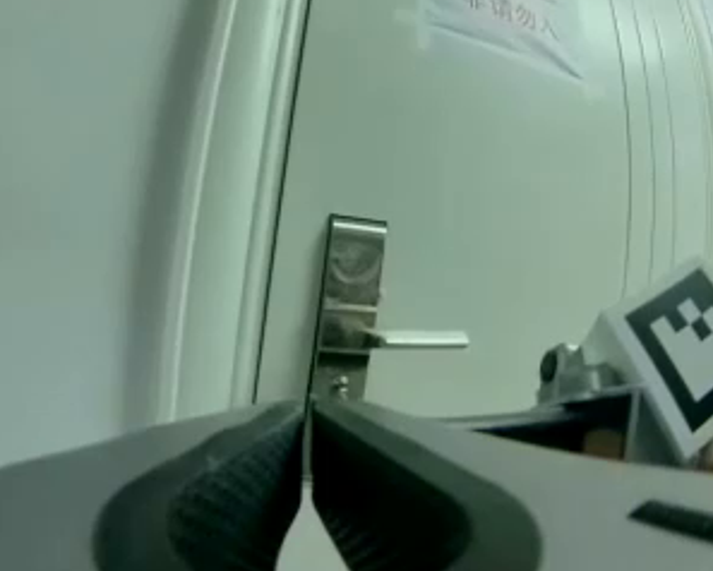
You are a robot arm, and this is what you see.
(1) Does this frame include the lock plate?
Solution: Yep
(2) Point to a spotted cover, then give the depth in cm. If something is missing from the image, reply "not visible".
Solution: not visible
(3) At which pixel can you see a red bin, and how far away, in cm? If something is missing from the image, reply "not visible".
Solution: not visible
